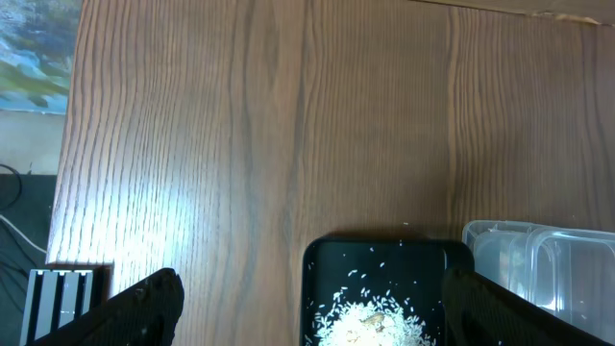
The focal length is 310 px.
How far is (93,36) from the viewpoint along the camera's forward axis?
14.05 inches

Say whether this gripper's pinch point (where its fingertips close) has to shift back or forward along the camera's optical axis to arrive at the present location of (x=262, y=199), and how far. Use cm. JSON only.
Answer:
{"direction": "forward", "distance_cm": 26.5}

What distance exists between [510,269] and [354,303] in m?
0.172

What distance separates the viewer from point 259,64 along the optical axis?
14.80 inches

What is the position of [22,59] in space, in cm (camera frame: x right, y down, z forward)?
(-63.2, -25.3, 68.0)

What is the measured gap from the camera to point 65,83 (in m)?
0.830

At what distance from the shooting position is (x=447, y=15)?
1.355ft

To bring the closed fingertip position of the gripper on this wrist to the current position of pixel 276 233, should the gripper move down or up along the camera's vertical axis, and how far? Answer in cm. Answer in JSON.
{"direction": "down", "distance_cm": 3.4}

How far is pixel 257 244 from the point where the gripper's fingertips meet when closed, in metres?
0.270

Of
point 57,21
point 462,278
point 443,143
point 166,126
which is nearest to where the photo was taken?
point 462,278

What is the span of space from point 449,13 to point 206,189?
1.270 ft

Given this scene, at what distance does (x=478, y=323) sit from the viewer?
0.078 meters

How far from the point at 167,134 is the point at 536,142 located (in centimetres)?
46.7

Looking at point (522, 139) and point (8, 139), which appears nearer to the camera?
point (522, 139)

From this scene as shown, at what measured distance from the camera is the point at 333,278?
35.8 cm

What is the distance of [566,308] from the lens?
1.268ft

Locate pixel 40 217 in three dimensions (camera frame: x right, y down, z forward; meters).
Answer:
(-0.937, 0.152, 1.075)

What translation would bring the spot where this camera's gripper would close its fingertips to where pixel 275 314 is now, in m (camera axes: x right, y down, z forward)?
(-0.038, 0.124, 0.253)

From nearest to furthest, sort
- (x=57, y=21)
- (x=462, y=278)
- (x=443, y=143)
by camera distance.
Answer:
(x=462, y=278)
(x=443, y=143)
(x=57, y=21)

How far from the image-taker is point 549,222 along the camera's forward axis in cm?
40.1

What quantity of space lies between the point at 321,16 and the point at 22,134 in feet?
4.115

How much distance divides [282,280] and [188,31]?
0.313m

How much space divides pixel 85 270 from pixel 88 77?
0.698 feet

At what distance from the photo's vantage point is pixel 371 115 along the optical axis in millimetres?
386

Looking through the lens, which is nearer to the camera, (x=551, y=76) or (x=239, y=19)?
(x=239, y=19)

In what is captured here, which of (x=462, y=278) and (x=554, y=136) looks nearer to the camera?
(x=462, y=278)

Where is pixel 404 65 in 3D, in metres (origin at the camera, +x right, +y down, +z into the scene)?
(0.121, -0.138, 0.398)
